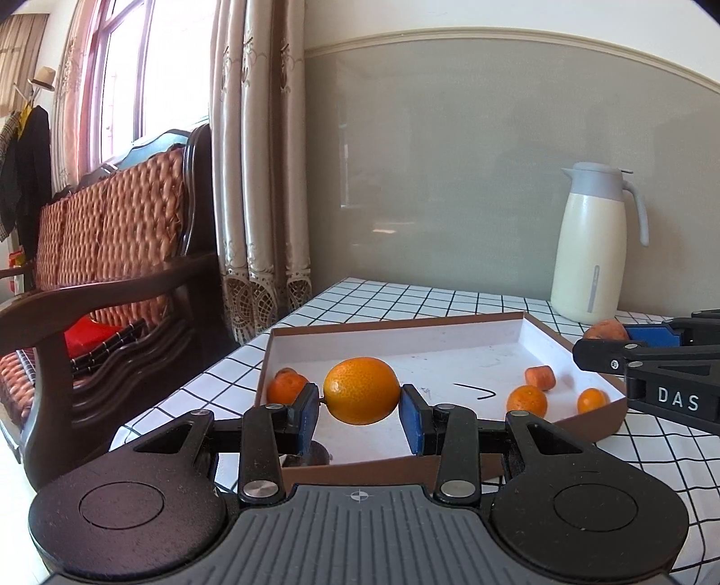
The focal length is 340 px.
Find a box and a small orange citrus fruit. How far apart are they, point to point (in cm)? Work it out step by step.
Box: at (471, 360), depth ≈ 39.4 cm
Small orange citrus fruit: at (361, 390), depth ≈ 13.9 cm
Gap across the image ≈ 13.8 cm
Depth gap = 39.4 - 13.9 = 25.5 cm
Total distance = √(gap across the image² + depth gap²) = √(13.8² + 25.5²) = 29.0 cm
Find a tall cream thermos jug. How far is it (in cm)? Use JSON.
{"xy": [593, 232], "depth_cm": 43.7}
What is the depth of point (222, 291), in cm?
73.9
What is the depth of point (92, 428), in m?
0.461
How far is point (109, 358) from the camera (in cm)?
55.7
